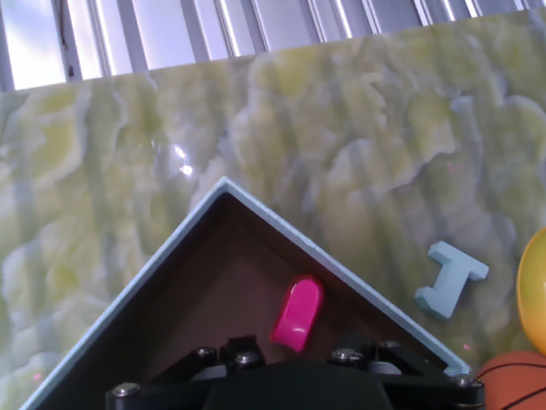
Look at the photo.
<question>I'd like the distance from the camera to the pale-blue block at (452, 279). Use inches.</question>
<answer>11.7 inches</answer>
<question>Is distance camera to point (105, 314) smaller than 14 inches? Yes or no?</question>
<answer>yes</answer>
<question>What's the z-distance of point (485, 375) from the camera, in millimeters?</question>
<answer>266 millimeters</answer>
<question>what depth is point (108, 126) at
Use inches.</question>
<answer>12.5 inches</answer>
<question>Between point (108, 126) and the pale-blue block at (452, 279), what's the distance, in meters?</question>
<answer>0.225 meters</answer>
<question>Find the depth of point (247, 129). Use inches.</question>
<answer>12.8 inches</answer>
